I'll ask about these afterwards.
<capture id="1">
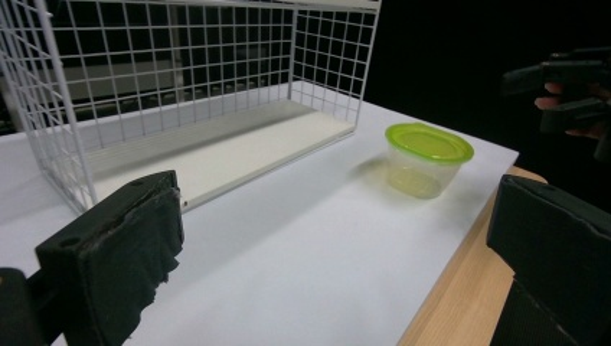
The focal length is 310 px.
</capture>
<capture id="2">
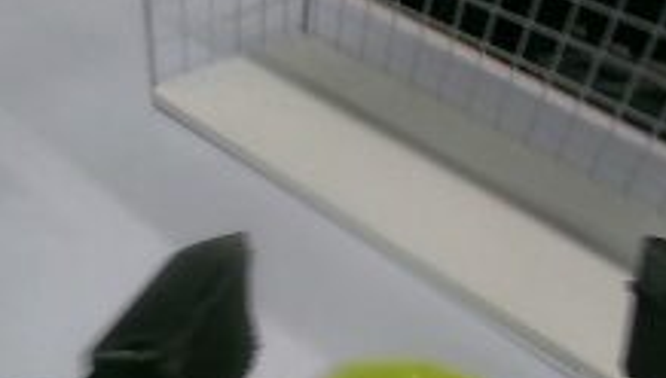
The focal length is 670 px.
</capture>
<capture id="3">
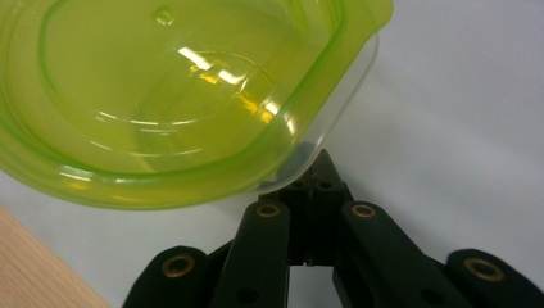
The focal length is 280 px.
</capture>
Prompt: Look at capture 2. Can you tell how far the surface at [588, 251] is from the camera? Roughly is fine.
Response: roughly 38 centimetres

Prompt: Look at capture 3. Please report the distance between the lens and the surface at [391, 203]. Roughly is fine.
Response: roughly 11 centimetres

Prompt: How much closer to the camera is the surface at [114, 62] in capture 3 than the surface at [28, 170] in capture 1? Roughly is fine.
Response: 20 centimetres

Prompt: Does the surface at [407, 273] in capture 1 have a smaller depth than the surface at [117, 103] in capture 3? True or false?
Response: false

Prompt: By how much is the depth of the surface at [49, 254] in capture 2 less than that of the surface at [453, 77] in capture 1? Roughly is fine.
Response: 39 centimetres

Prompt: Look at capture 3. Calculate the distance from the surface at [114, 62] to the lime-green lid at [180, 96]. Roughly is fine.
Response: roughly 4 centimetres

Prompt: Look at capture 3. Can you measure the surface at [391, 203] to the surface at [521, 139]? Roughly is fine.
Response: roughly 7 centimetres

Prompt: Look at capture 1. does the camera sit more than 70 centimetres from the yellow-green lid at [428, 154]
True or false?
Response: false

